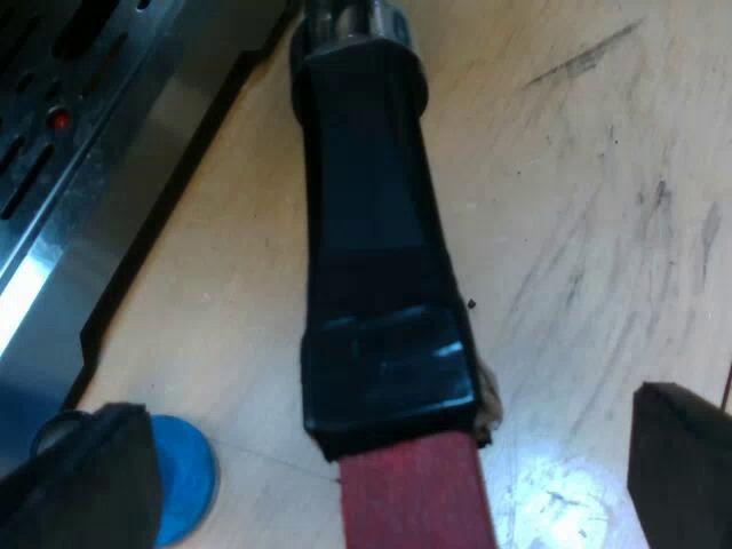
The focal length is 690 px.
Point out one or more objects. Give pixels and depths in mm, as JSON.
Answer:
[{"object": "steel espresso machine", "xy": [80, 172], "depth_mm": 279}, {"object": "round blue tamper", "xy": [183, 475], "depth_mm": 261}, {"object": "pale wooden table", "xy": [572, 206], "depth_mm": 301}]

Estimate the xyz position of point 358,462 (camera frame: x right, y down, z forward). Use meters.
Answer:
(-0.002, 0.022, 0.092)

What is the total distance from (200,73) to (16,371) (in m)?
0.15

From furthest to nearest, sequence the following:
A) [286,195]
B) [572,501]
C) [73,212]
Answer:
[286,195] → [73,212] → [572,501]

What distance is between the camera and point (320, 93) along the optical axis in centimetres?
12.1

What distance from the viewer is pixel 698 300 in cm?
27.6

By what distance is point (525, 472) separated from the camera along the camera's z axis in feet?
0.85

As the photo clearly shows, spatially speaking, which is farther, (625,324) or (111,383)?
(111,383)

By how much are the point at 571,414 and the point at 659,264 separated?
7.3 centimetres

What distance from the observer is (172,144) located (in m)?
0.31

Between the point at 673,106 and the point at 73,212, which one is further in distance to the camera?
the point at 673,106

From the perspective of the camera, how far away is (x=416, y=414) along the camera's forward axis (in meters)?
0.09

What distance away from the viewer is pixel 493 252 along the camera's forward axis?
298 millimetres

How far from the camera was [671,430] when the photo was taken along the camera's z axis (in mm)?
104

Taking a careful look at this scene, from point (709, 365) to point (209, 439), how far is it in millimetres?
197

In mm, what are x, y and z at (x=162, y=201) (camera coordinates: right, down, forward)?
(-96, -41, 314)

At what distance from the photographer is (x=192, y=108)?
31.3cm

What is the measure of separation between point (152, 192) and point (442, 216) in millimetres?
127
